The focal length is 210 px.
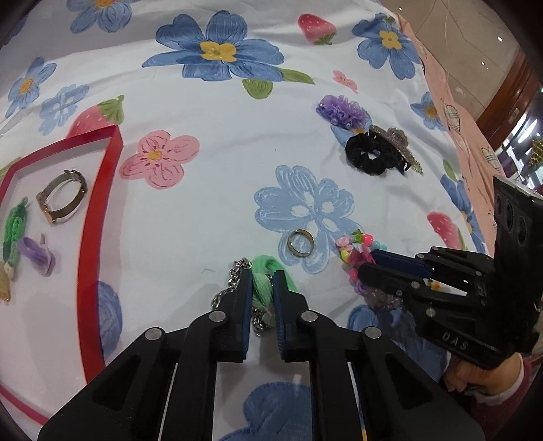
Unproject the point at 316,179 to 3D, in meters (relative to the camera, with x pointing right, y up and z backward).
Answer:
(0.056, 0.045, -0.207)

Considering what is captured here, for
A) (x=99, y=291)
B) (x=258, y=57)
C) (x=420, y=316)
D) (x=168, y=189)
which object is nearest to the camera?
(x=420, y=316)

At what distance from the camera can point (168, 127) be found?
20.0 cm

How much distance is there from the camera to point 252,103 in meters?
0.246

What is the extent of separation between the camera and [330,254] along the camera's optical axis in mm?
170

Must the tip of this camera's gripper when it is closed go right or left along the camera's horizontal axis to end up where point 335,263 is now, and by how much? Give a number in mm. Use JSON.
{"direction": "right", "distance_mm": 62}

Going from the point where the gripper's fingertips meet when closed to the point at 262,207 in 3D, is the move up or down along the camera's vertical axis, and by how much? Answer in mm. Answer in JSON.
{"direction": "up", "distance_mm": 48}

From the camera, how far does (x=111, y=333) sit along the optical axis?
9.9 centimetres

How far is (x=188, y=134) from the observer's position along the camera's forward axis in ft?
0.655

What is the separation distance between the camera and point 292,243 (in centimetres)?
16.7

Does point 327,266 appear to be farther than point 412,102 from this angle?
No

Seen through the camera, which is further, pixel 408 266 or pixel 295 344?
pixel 408 266

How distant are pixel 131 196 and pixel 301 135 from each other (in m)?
0.198

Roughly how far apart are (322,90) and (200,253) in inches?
14.79

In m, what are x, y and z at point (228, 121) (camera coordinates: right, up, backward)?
(-0.038, 0.117, -0.219)

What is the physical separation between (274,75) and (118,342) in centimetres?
42.6

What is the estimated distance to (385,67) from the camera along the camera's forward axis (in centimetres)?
39.2

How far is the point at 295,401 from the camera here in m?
0.096

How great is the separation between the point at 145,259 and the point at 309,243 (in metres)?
0.130

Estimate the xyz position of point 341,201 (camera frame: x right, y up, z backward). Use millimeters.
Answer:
(82, 22, -202)

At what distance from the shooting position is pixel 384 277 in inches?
5.16

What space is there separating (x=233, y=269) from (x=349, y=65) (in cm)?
58.0

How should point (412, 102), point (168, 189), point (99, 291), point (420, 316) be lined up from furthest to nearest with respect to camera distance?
1. point (412, 102)
2. point (168, 189)
3. point (99, 291)
4. point (420, 316)

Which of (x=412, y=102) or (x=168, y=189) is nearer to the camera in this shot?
(x=168, y=189)

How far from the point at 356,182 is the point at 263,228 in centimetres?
13.2

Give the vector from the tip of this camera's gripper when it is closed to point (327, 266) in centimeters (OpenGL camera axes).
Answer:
(5.4, -0.1, -3.3)

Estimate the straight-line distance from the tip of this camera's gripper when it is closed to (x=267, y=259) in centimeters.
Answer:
1.5
